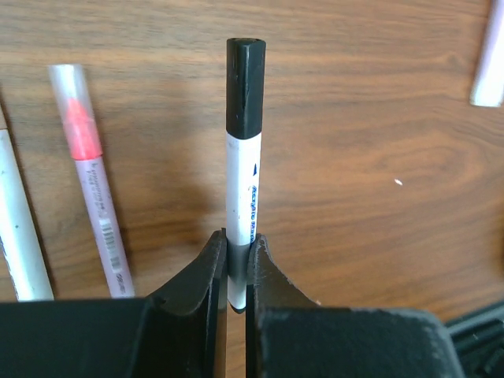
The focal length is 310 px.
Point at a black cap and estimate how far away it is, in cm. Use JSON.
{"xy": [246, 51], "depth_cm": 8.9}
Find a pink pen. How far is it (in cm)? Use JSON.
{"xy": [67, 76], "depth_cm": 12.5}
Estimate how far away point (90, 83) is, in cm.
13.6
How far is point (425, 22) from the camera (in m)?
0.208
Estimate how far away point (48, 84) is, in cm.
13.0
